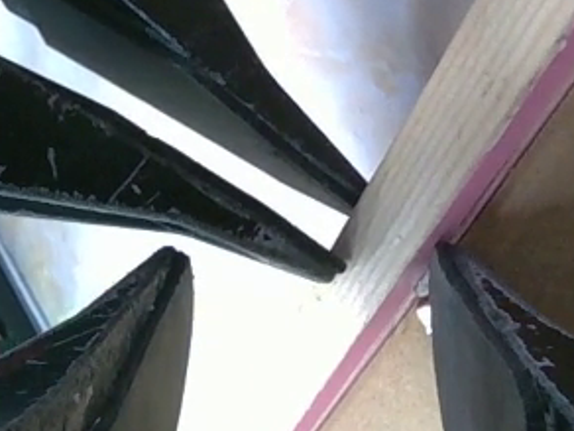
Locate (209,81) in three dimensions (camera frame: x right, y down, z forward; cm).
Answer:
(-1.1, -2.0, 12.7)

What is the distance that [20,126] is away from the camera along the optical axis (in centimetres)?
10.7

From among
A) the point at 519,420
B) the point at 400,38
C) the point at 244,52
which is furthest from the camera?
the point at 400,38

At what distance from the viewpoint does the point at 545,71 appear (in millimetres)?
115

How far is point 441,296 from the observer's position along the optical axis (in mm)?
138

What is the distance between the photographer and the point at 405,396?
6.77 inches

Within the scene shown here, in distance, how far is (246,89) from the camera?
13.0cm

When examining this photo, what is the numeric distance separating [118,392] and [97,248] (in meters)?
0.222

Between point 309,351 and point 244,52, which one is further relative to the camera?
point 309,351

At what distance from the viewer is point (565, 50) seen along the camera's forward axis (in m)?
0.113

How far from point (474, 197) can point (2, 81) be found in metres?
0.074

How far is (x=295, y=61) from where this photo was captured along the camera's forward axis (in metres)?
0.192

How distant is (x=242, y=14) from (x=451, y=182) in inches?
3.56

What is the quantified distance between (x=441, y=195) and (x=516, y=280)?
0.020 meters

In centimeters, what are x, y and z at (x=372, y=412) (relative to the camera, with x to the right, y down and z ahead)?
(1.8, 4.1, 18.2)

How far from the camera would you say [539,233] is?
13.4cm

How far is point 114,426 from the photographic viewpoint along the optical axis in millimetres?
97

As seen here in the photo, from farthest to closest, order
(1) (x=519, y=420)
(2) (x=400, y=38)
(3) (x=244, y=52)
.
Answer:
1. (2) (x=400, y=38)
2. (3) (x=244, y=52)
3. (1) (x=519, y=420)

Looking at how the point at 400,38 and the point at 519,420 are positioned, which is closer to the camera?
the point at 519,420

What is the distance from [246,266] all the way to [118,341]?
125 mm

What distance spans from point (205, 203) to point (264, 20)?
0.080 metres

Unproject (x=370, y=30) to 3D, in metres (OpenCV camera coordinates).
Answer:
(0.017, -0.037, 0.168)

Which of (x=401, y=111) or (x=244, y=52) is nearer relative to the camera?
(x=244, y=52)
